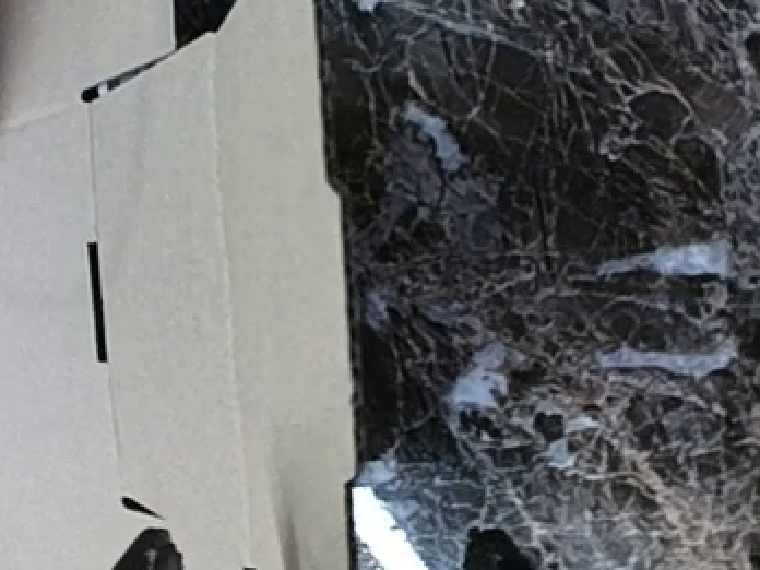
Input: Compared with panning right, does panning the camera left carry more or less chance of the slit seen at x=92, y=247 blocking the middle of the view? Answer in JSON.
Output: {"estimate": "more"}
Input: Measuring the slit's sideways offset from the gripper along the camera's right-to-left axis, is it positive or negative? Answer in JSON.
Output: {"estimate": "positive"}
